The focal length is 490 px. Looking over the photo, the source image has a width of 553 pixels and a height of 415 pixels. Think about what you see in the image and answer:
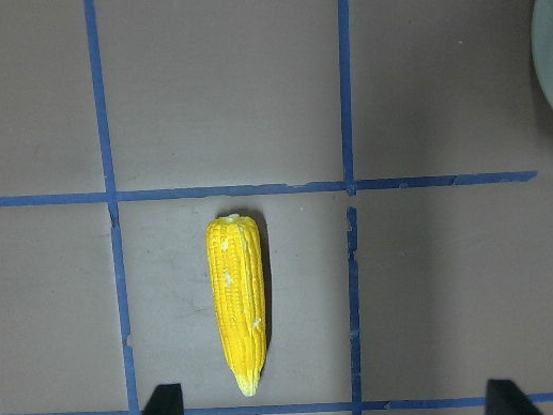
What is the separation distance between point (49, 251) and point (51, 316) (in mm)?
70

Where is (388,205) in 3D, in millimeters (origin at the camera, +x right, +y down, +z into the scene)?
(113, -2, 493)

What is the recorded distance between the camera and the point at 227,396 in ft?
1.750

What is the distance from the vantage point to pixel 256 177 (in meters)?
0.494

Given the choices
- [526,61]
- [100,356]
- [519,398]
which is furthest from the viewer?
[100,356]

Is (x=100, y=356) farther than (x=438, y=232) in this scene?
Yes

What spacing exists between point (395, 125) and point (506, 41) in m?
0.130

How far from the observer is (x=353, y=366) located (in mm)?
521

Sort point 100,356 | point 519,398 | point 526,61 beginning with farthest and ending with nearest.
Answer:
point 100,356 > point 526,61 > point 519,398

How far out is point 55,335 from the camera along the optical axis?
530mm

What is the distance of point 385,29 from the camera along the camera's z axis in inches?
18.37

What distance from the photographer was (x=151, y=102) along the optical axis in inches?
19.17

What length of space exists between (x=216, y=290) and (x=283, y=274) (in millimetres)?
76

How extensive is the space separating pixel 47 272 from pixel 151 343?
0.427 feet

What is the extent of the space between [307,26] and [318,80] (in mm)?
51

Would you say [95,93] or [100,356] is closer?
[95,93]

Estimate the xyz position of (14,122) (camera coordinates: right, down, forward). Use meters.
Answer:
(-0.257, -0.084, 0.496)

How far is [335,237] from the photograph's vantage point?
19.71 inches

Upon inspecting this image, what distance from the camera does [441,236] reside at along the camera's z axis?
49.5 cm

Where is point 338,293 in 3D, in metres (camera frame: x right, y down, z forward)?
(0.064, 0.089, 0.510)

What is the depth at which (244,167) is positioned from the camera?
0.493 metres

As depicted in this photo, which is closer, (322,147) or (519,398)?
(519,398)

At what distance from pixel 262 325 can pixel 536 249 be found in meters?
0.287
